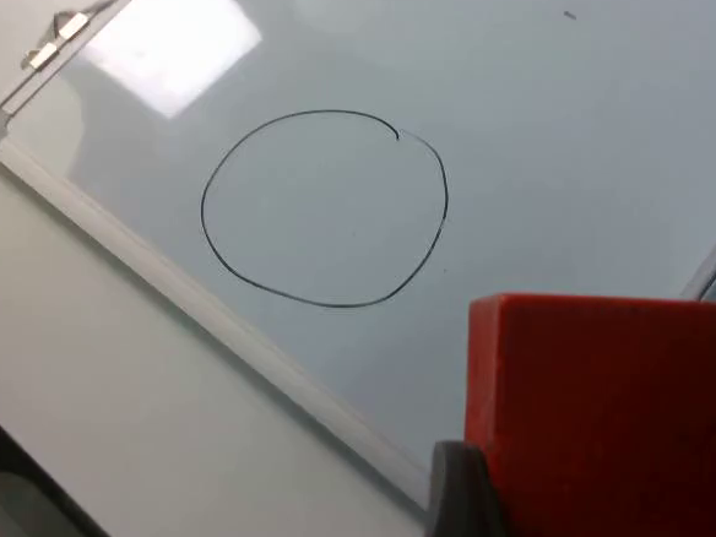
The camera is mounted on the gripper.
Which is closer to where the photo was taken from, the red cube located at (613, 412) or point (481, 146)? The red cube located at (613, 412) is nearer.
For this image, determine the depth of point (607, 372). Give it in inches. Roughly 4.3 in from the viewpoint.
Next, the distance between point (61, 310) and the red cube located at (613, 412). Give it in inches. That's roughly 14.4 in.
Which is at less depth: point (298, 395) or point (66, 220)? Point (298, 395) is the nearer one.
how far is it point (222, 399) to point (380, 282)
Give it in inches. 4.0 in
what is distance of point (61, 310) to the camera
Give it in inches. Looks like 16.3 in.
